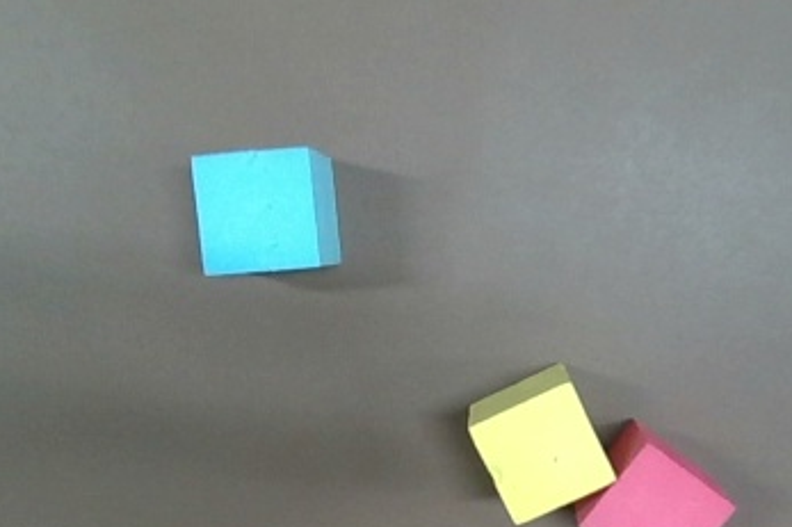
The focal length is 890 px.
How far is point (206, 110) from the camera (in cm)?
48.6
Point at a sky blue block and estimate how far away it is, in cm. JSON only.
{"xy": [265, 199], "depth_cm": 43.5}
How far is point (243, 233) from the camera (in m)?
0.438
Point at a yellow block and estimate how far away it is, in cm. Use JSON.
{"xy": [535, 439], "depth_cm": 45.2}
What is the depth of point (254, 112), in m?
0.486
